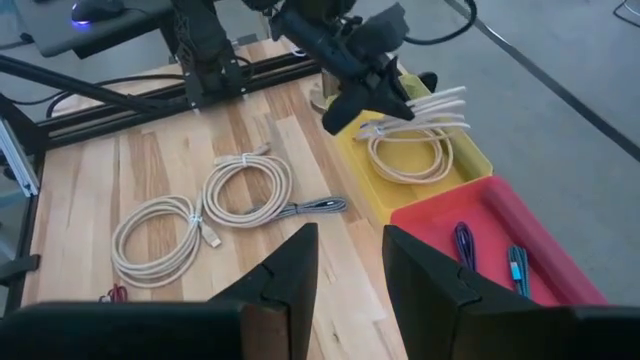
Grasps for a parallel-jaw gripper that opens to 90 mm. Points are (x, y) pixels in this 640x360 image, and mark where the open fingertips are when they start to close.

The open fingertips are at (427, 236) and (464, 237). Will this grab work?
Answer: No

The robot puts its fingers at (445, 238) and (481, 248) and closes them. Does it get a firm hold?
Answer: Yes

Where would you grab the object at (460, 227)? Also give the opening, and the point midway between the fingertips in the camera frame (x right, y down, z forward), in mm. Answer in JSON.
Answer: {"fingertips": [[446, 241], [481, 245]], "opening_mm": 51, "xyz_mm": [212, 91, 488]}

